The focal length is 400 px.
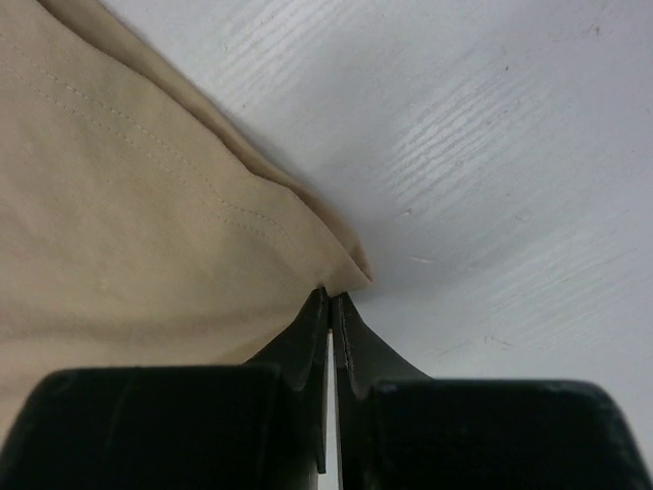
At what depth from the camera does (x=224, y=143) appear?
0.129m

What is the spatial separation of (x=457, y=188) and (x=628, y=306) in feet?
0.281

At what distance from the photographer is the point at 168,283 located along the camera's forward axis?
15.1 cm

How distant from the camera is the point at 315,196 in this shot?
0.135 metres

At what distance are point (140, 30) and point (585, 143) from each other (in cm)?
14.1

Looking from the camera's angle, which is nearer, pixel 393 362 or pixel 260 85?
pixel 393 362

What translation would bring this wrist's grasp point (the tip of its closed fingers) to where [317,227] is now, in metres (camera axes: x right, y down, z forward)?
(-0.004, -0.026, -0.012)

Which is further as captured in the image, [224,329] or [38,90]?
[224,329]

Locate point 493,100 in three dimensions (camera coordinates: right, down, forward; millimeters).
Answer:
(49, -46, 123)

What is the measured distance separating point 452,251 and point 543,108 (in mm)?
54

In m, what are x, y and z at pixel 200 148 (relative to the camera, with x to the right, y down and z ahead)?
(-0.043, -0.033, 0.129)

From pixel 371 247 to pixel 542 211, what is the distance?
0.197 ft

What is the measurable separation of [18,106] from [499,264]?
167 millimetres

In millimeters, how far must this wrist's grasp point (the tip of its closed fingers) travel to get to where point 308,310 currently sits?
30

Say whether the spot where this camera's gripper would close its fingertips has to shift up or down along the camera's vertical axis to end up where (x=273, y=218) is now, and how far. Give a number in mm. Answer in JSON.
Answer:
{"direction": "up", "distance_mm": 29}

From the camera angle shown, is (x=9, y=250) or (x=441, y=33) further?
(x=9, y=250)

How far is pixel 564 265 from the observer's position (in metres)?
0.146

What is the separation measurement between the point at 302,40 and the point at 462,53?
0.047 metres

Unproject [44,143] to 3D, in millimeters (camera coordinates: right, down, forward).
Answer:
(-94, -35, 128)

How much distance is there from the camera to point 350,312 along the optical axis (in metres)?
0.117

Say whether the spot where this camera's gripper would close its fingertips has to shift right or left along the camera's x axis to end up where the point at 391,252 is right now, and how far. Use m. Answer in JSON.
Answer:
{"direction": "right", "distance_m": 0.022}

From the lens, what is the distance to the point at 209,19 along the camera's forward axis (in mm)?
115

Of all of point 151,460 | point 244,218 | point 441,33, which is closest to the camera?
point 151,460

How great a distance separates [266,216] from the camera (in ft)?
0.452

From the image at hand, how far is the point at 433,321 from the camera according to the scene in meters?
0.157

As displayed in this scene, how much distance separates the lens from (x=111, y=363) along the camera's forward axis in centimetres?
16.9

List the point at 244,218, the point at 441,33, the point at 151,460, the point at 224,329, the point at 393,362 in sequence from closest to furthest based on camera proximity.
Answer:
the point at 151,460, the point at 393,362, the point at 441,33, the point at 244,218, the point at 224,329
